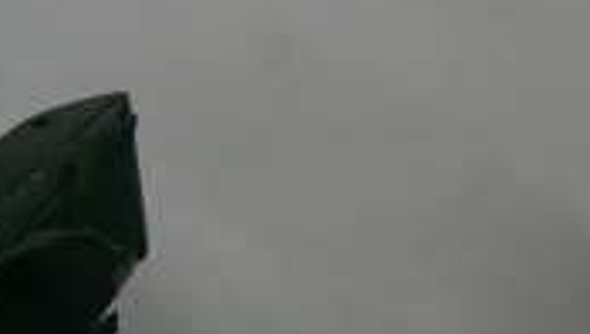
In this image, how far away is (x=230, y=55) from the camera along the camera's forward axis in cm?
16.5

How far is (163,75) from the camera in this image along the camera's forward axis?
0.551 feet

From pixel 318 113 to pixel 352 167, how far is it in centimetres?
1.4

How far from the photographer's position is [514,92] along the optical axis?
0.482ft

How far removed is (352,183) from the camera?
15.0 cm

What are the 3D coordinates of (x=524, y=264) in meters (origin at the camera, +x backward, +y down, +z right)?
(-0.137, 0.019, 0.044)

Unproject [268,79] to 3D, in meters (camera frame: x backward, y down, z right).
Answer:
(-0.161, -0.019, -0.005)

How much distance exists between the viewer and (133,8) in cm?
17.5

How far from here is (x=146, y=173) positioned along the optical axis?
0.531ft

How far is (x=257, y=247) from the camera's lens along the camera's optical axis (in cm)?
15.1

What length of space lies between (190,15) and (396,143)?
57mm

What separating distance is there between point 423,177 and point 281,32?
0.05 meters

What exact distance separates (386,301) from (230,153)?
4.5 centimetres

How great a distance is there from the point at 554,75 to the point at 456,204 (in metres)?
0.03

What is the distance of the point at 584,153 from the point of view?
140 millimetres

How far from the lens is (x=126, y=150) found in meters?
0.09

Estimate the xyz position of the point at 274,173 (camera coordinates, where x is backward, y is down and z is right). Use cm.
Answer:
(-15.5, 0.1, -0.4)

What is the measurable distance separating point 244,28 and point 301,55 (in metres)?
0.01
